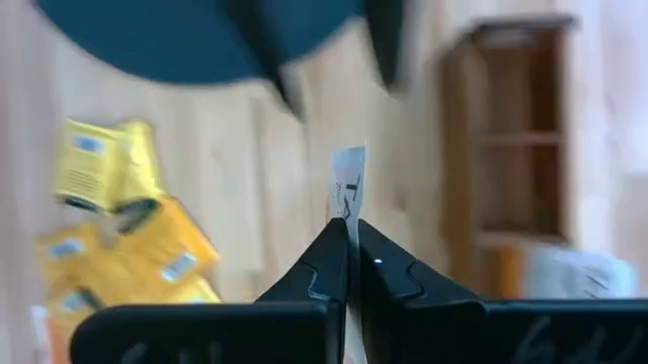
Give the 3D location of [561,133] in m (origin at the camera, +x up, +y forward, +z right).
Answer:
(0.035, 0.242, 0.178)

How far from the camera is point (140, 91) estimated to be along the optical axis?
296 mm

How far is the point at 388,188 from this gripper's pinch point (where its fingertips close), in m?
0.189

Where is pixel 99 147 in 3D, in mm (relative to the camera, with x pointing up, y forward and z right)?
(29, 286, -194)

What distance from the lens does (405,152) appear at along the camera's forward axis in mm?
290

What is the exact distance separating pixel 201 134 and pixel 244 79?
0.205 ft

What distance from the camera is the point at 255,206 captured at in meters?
0.295

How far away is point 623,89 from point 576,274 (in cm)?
17.9

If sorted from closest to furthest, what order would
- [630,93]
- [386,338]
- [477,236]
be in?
[386,338] < [477,236] < [630,93]

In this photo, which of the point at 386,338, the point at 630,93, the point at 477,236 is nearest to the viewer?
the point at 386,338

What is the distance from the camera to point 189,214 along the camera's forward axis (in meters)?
0.297

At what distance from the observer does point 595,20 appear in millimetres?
283

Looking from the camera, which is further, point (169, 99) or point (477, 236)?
point (169, 99)

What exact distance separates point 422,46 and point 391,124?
0.244 ft

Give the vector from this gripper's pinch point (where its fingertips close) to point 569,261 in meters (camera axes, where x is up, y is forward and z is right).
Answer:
(-0.037, 0.115, 0.160)

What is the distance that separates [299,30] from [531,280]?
0.275 metres

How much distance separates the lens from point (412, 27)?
11.35 inches

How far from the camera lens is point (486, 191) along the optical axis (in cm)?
28.5

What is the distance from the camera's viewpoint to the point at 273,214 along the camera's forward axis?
29.5 cm

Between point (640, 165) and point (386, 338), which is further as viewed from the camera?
point (640, 165)

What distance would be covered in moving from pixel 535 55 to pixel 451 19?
7.5cm

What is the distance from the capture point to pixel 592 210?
0.938ft

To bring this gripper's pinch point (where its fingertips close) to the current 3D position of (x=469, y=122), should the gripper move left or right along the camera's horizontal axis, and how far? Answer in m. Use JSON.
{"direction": "right", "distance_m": 0.099}

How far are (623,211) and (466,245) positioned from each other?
0.157 meters

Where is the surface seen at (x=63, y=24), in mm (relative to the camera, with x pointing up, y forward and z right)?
(141, 295, -233)

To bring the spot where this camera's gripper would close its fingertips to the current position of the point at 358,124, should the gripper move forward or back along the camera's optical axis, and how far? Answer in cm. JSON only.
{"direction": "forward", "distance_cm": 18.2}
